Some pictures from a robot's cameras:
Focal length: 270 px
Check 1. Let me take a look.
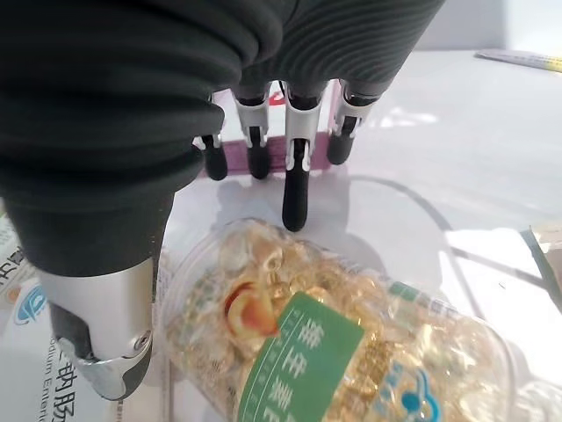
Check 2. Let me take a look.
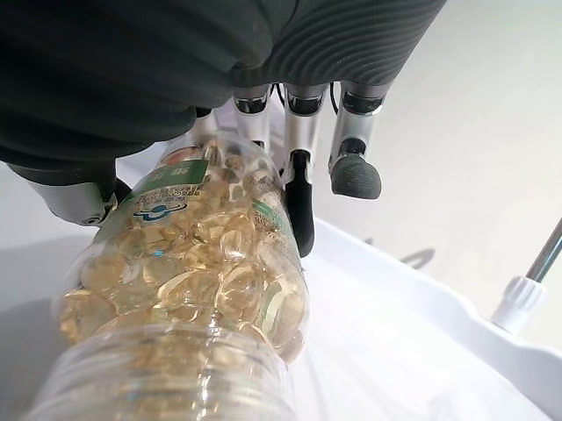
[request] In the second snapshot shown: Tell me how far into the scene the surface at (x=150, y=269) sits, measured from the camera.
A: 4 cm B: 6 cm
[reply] B: 6 cm
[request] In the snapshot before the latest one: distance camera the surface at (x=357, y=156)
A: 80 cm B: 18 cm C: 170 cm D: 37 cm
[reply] B: 18 cm
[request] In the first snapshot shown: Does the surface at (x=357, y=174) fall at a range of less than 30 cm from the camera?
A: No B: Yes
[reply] B: Yes
